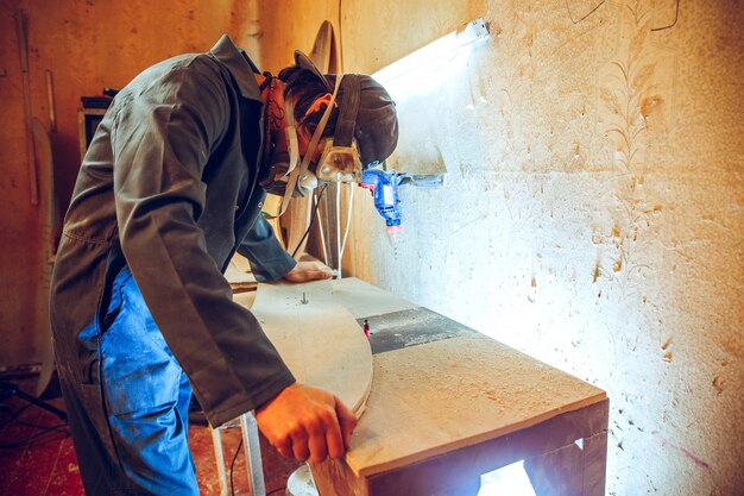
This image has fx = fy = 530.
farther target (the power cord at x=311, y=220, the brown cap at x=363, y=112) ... The power cord
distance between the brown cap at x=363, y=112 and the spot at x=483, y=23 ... 13 inches
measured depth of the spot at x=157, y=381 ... 41 inches
